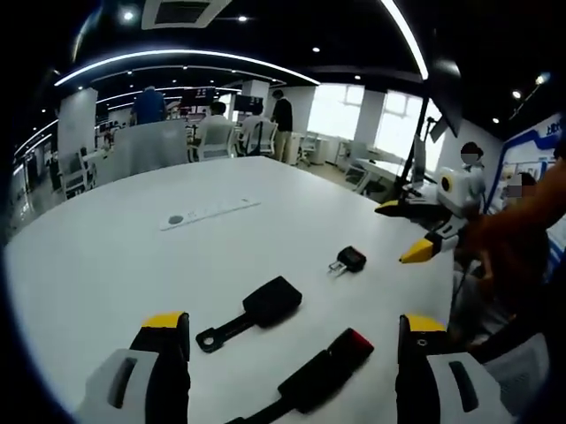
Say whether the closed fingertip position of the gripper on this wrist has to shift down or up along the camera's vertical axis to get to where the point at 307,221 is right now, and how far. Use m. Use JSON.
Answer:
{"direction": "up", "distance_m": 0.067}

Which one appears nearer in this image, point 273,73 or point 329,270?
point 329,270

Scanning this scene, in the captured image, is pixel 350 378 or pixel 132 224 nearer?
pixel 350 378

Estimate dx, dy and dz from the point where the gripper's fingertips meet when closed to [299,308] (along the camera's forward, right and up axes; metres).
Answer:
(0.137, 0.009, -0.064)

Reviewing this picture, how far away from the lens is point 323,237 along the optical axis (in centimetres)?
42.5

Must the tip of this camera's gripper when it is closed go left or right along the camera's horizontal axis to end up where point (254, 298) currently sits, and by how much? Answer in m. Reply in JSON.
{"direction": "left", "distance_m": 0.051}

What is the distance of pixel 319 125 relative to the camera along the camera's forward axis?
5049 mm

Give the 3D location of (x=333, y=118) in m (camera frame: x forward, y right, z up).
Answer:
(4.670, 1.237, 3.045)

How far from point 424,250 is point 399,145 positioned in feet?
15.31

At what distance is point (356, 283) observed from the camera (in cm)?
31.1

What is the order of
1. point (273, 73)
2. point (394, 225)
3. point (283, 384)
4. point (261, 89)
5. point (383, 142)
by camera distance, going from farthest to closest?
point (261, 89)
point (273, 73)
point (383, 142)
point (394, 225)
point (283, 384)

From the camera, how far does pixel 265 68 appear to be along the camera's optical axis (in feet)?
13.59

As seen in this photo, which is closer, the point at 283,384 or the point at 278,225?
the point at 283,384

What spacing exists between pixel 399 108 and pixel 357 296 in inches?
197.23

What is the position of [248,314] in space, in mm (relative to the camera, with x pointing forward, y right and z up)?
(220, -55, -118)

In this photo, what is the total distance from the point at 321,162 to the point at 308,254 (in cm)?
483.5

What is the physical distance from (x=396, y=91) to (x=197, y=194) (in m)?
5.17

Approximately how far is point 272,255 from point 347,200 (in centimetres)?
43.1

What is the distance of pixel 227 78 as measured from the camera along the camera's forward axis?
4.71 m

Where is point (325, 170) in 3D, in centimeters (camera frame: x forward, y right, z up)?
(422.8, 82.6, 128.5)

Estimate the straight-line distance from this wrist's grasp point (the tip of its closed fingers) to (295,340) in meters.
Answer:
0.13

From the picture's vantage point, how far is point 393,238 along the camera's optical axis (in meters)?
0.48

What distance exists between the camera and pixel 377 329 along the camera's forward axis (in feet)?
0.75

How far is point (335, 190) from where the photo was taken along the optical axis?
0.75m

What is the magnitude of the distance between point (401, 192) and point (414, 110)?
4.20 metres

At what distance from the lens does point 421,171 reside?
0.79 m

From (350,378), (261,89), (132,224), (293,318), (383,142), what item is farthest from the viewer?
(261,89)
